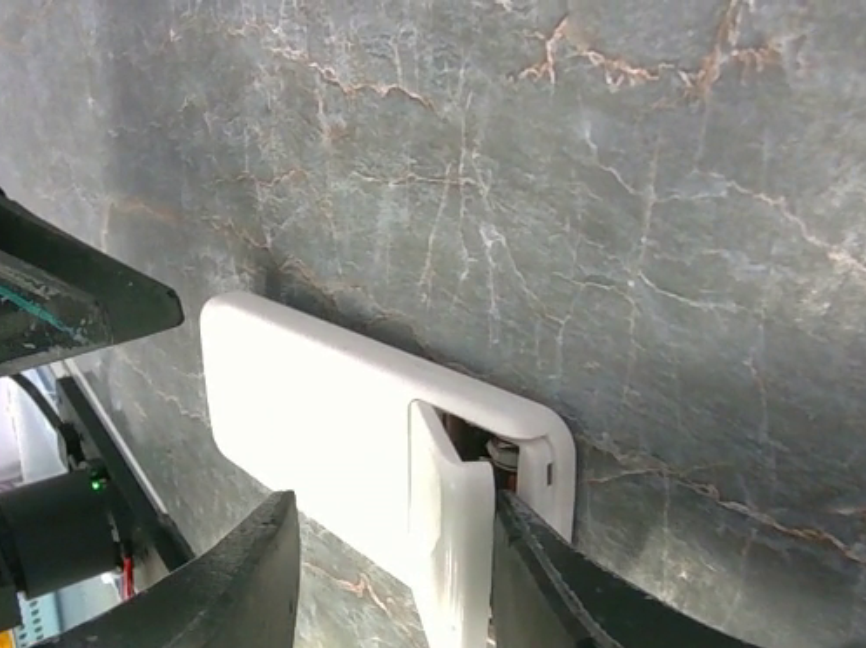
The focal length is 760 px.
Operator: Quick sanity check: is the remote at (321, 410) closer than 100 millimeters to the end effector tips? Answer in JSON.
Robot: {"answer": true}
